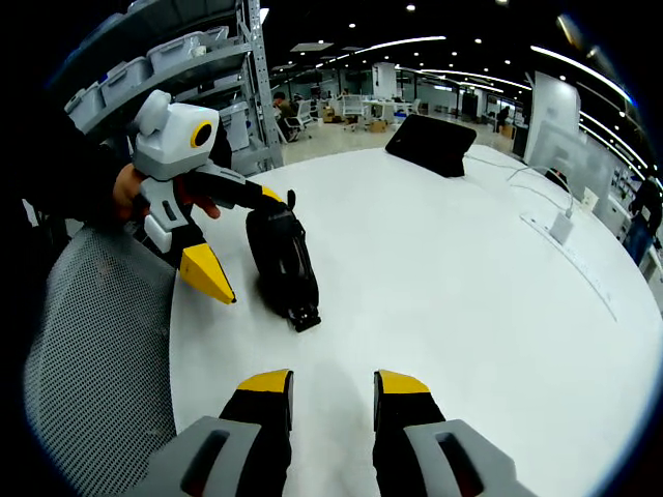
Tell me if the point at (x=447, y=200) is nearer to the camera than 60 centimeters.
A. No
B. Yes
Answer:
B
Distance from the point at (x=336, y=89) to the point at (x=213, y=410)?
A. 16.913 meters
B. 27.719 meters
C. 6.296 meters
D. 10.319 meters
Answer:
C
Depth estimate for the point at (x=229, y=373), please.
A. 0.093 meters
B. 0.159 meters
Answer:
B
